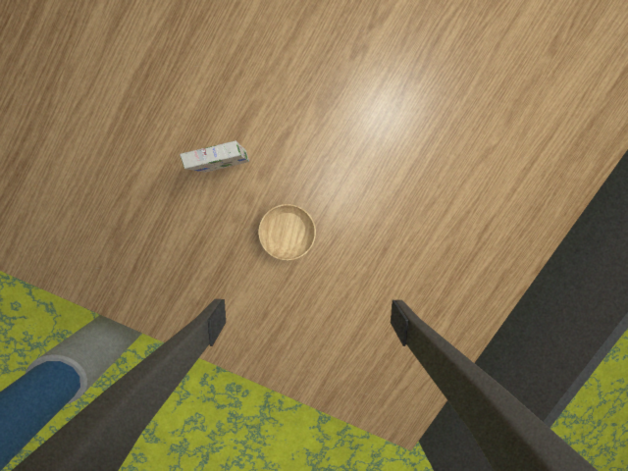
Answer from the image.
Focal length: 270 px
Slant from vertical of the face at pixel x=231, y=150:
89°
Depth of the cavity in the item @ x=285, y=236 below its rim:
0.9in
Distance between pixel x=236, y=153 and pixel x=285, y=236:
6.1in
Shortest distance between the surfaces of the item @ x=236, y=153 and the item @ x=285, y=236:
3.0in
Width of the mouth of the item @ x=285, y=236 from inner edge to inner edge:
3.3in
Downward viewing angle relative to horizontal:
78°
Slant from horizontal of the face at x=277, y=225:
1°
